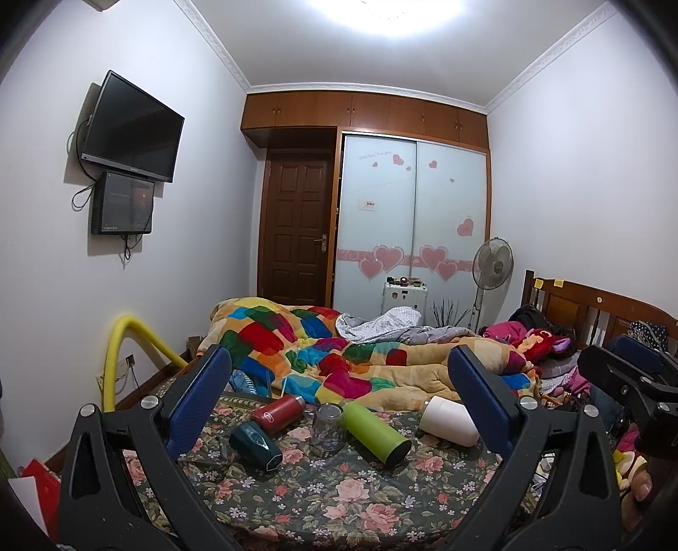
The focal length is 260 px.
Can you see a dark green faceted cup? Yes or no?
yes
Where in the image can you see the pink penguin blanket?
no pink penguin blanket in this image
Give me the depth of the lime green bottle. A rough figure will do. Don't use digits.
forty-three centimetres
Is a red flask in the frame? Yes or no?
yes
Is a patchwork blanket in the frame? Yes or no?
yes
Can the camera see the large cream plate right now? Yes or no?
no
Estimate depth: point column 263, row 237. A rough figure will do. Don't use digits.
three hundred three centimetres
